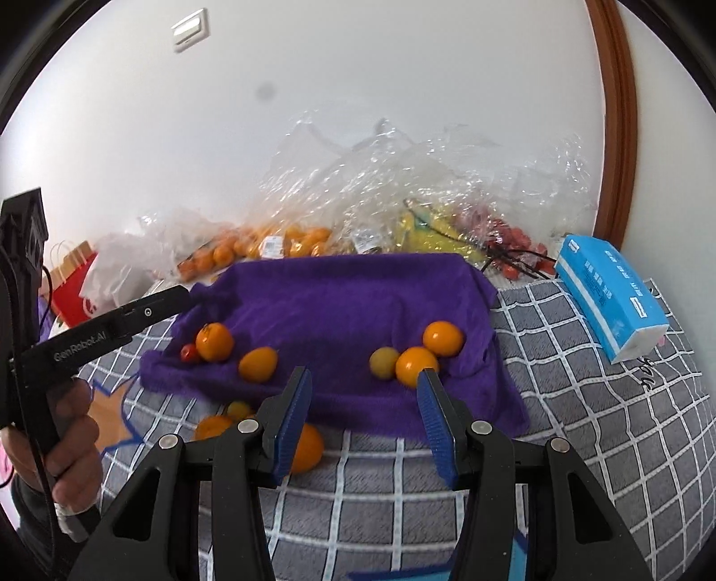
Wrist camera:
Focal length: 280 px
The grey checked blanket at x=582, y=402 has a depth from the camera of 16.9 cm.
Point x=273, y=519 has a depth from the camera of 14.7 cm.
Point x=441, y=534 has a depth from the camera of 12.8 cm.
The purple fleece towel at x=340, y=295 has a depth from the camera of 33.9 cm.
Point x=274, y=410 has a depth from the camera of 8.5 cm.
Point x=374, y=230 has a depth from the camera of 38.1 cm.
